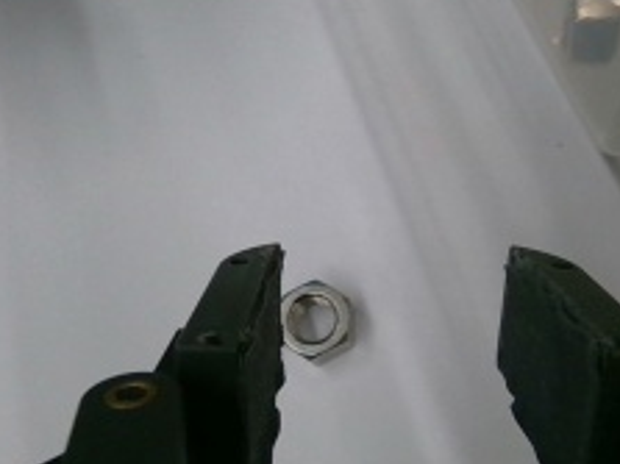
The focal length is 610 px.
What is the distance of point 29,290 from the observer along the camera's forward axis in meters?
0.209

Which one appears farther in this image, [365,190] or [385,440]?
[365,190]

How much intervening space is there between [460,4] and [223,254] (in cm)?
12.1

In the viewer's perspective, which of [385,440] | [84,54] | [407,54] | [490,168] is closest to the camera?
[385,440]

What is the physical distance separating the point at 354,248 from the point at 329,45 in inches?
3.07

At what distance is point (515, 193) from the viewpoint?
0.608 feet

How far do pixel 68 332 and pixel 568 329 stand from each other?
0.169m

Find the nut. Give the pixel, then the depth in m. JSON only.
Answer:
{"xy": [318, 320], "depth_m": 0.183}

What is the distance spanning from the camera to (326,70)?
21.5cm

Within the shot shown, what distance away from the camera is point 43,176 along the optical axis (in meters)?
0.224

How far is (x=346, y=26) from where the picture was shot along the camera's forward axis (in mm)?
220

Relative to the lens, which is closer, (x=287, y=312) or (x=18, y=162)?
(x=287, y=312)

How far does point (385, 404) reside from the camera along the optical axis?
6.78 inches

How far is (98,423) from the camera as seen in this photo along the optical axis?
6.2 centimetres

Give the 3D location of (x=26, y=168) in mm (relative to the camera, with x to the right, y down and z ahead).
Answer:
(-104, -24, 227)

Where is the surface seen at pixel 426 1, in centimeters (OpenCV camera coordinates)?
(4.2, -8.3, 21.7)

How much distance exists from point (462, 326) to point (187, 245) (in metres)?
0.093

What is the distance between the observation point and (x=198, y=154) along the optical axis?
214 millimetres
